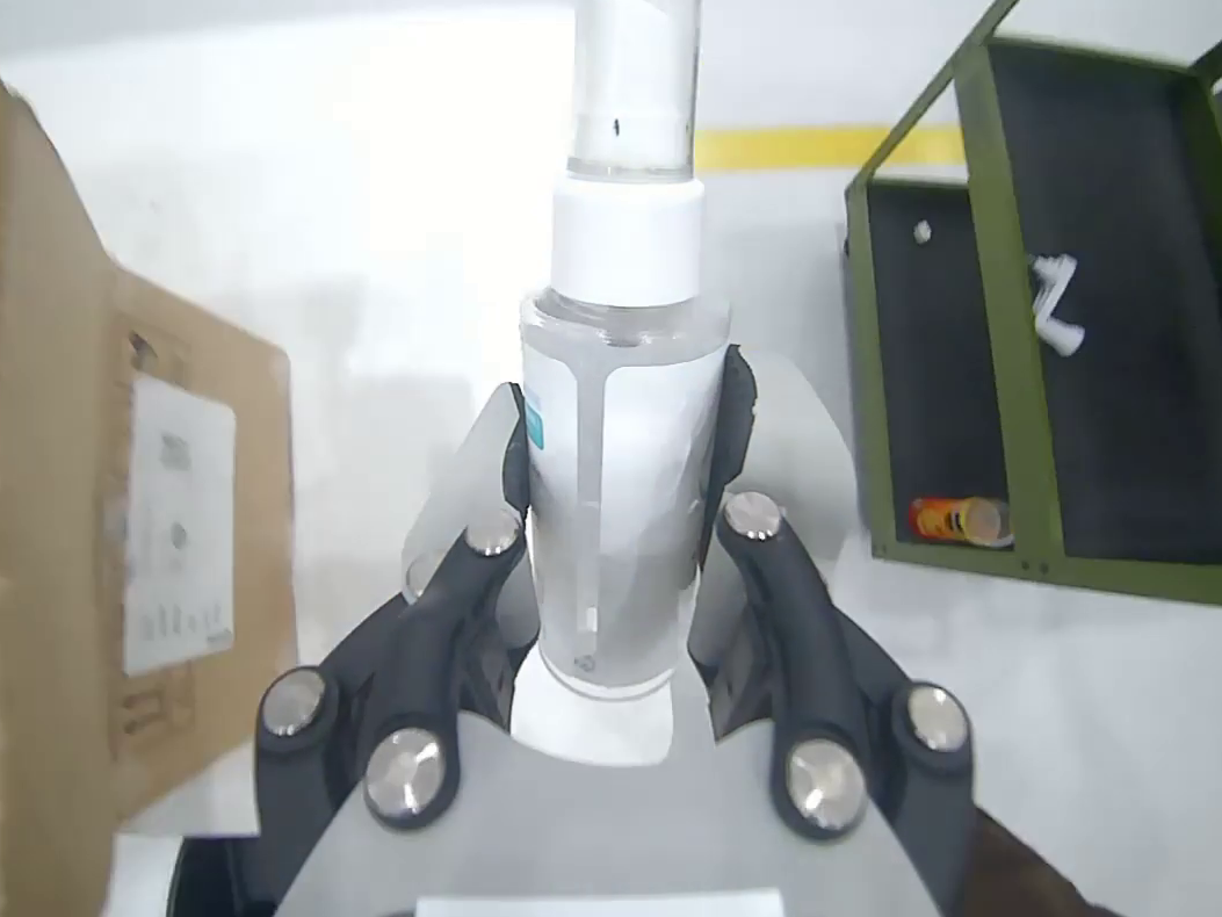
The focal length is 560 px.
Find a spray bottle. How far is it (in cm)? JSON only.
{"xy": [626, 347], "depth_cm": 9.2}
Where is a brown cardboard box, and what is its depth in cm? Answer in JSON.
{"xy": [151, 534], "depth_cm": 23.6}
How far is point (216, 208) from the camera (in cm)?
40.6
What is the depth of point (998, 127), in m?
0.63
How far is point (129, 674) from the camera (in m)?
0.21
